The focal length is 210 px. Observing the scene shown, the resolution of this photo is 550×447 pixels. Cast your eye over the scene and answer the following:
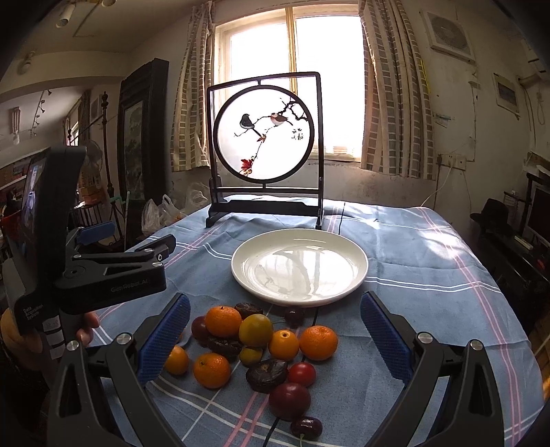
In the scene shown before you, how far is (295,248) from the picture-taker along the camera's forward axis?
0.470 m

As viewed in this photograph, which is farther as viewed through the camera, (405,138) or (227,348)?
(405,138)

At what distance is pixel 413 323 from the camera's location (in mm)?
247

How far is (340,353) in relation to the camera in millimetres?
226

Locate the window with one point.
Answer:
(296, 89)

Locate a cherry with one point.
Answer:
(307,427)

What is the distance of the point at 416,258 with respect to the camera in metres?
0.407

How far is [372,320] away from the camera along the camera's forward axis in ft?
0.320

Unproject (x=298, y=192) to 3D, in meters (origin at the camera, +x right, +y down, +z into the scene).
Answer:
(0.064, -0.119, 0.596)

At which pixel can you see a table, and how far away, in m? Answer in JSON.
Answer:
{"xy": [430, 261], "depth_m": 0.385}

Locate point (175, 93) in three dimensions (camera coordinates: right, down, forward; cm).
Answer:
(-81.9, -114.6, 130.0)

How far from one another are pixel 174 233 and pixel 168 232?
0.073 feet

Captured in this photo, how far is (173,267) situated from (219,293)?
153 mm

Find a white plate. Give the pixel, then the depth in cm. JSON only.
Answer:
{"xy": [299, 266], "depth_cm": 40.7}

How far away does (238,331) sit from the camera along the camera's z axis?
221 mm

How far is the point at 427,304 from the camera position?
0.906 ft

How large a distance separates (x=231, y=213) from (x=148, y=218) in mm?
839

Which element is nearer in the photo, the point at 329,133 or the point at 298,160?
the point at 298,160

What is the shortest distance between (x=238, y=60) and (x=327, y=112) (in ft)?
2.579

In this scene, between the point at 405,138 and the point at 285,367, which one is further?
the point at 405,138

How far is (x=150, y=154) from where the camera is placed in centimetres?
135.2
